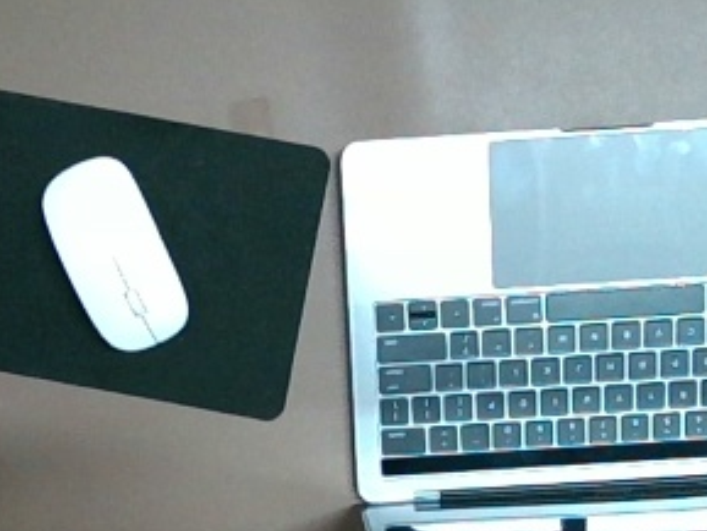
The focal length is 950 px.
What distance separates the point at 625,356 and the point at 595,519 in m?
0.109

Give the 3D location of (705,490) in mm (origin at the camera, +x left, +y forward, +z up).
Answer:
(-208, 571, -134)

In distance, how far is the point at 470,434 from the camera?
1.841ft

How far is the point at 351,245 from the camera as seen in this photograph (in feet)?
1.826

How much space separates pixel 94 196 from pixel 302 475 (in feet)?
0.665

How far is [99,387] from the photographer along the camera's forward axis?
54.9cm

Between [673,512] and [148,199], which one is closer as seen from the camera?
[673,512]

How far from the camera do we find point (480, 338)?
0.561m

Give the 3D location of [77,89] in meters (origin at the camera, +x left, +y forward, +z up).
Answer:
(0.160, 0.550, 0.100)

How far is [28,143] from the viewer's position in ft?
1.794

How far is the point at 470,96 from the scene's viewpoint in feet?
1.858

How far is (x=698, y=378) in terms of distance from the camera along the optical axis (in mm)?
571

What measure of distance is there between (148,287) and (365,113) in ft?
0.522

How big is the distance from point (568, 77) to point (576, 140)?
1.43 inches

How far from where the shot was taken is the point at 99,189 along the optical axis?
536 mm

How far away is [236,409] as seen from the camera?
0.556 meters

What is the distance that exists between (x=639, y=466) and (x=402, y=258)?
18.7 cm

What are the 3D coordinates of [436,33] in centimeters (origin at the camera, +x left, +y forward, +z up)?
(-4.5, 56.5, 12.9)

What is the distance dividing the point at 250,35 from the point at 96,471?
0.269 m

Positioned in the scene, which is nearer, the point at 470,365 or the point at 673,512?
the point at 673,512
